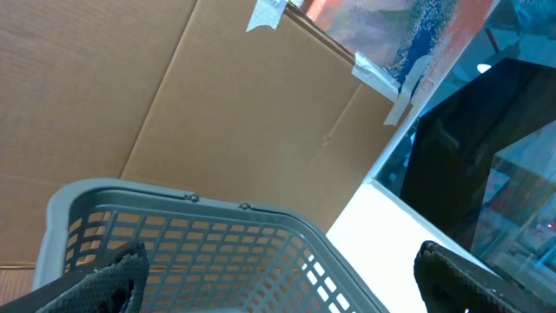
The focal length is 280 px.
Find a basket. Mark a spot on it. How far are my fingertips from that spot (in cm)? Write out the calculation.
Where the fingertips would meet: at (277, 256), depth ≈ 9.5 cm
Basket: at (241, 259), depth ≈ 52.2 cm
Forward = object depth − fingertip depth = 52.2 − 9.5 = 42.7 cm
Right of the fingertips ≈ -7.0 cm
Down from the fingertips ≈ 15.6 cm
Total distance = √(forward² + right² + down²) = √(42.7² + (-7.0)² + 15.6²) = 46.0 cm
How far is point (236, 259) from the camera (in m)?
0.52
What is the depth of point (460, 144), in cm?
68.1
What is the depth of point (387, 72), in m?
0.63
